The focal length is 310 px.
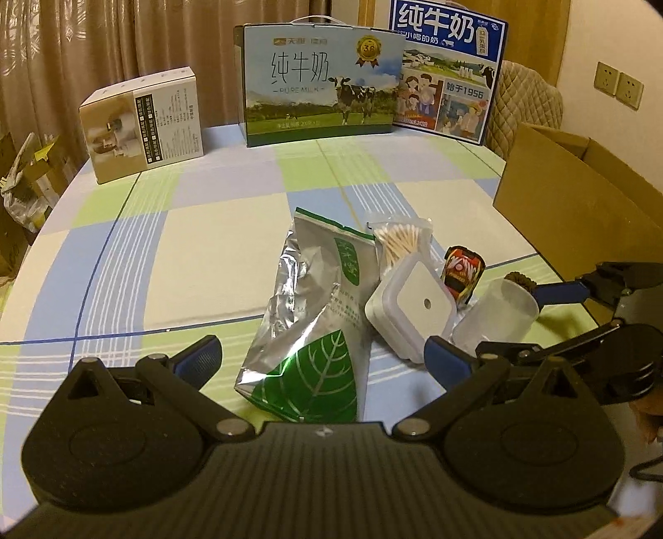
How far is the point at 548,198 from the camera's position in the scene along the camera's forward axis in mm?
282

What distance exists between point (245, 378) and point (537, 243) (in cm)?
35.2

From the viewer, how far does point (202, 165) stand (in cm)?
41.9

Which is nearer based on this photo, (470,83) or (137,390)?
(137,390)

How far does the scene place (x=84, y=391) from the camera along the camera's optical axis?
0.214 ft

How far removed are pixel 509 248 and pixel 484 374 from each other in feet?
0.974

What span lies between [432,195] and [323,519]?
40.5 centimetres

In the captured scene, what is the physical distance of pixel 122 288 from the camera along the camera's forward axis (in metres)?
0.246

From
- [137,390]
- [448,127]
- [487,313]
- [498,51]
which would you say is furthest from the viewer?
[448,127]

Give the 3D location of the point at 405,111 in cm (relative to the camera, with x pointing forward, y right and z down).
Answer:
(55.6, 16.6, -30.5)

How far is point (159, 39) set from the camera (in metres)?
0.904

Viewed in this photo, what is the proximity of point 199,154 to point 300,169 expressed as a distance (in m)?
0.167

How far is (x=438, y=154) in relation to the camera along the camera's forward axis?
0.493 metres

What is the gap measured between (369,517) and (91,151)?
503 millimetres

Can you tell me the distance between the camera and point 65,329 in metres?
0.205

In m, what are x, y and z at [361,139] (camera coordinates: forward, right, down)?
(0.509, 0.067, -0.216)

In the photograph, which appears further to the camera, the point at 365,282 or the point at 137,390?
the point at 365,282

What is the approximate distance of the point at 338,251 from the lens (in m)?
0.238

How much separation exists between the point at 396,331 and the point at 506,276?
155 millimetres

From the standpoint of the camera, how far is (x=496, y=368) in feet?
0.269

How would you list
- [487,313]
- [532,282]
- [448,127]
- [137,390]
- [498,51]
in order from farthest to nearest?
[448,127]
[498,51]
[532,282]
[487,313]
[137,390]

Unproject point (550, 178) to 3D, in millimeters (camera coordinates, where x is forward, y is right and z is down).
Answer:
(272, 256, -95)

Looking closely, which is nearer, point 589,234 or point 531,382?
point 531,382
